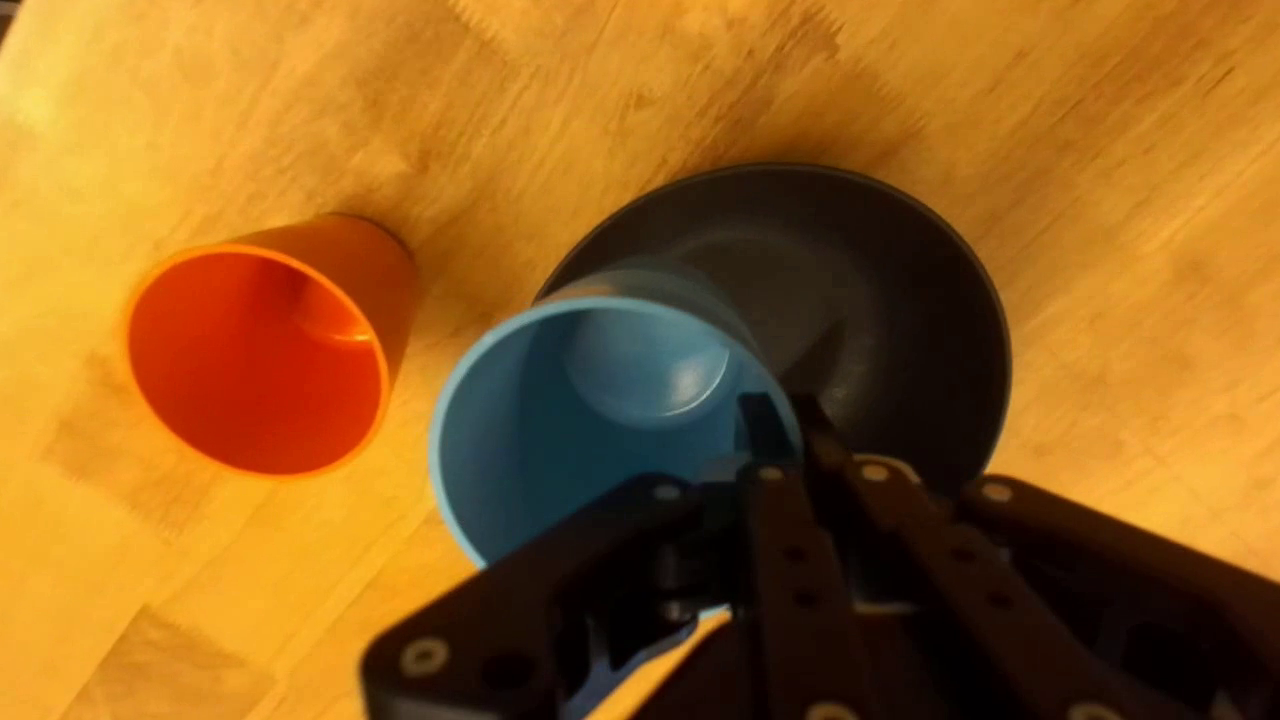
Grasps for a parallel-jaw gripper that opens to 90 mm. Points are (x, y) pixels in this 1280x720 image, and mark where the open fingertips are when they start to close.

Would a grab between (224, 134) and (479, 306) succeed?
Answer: No

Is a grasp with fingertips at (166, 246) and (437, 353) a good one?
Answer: Yes

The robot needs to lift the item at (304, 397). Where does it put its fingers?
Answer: [[183, 230], [400, 422]]

